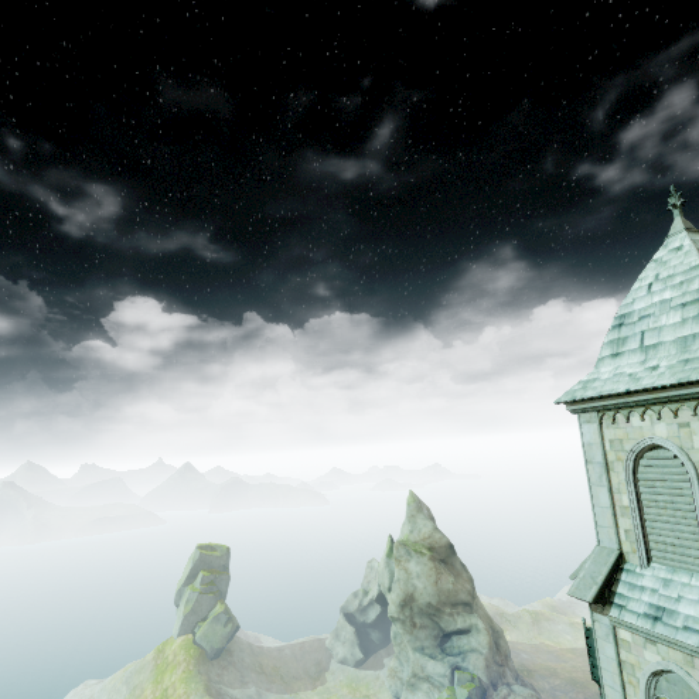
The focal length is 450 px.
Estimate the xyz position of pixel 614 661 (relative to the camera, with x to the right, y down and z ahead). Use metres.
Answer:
(7.92, 9.51, 13.63)

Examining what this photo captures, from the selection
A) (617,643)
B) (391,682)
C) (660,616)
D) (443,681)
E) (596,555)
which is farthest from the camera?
(391,682)

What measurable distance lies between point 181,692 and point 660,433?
248 ft

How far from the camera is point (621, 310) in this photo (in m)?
16.2

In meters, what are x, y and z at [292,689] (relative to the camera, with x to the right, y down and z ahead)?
(-9.81, 56.60, 69.43)

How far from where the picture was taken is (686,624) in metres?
11.9

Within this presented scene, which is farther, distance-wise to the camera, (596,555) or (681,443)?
(596,555)

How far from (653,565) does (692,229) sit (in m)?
10.4

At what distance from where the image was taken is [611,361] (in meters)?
15.7

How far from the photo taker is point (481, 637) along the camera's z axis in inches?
2380

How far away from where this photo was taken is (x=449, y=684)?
182 feet

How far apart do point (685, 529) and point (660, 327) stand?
19.1ft

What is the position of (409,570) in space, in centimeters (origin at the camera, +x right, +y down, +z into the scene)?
(843, 3286, 6482)

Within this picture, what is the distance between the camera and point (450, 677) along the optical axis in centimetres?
5636

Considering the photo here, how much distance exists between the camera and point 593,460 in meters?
15.5

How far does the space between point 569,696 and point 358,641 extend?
3207cm

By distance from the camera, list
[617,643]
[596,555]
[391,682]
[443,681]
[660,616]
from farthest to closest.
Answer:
[391,682] > [443,681] > [596,555] > [617,643] > [660,616]

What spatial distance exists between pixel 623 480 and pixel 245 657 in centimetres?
7944

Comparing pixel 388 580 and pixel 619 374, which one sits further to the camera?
pixel 388 580

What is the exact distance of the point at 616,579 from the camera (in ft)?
46.6

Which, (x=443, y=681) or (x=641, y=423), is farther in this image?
(x=443, y=681)

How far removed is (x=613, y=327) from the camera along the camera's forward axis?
16.2 metres

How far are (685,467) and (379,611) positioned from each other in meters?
76.6
